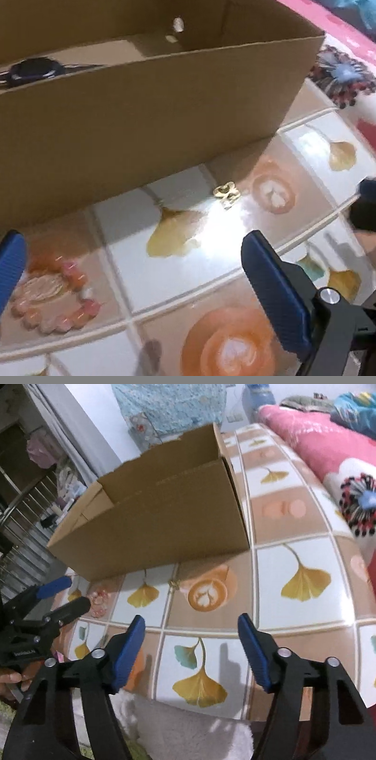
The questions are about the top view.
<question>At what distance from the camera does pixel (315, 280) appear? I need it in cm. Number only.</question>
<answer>19.7</answer>
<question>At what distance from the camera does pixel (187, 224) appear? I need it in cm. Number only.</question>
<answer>20.1</answer>
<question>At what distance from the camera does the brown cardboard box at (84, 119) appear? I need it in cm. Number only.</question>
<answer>12.0</answer>
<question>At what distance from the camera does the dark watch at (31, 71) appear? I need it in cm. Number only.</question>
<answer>23.2</answer>
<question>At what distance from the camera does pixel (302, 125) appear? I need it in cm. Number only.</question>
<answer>28.7</answer>
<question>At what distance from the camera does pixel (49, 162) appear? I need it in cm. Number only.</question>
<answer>13.1</answer>
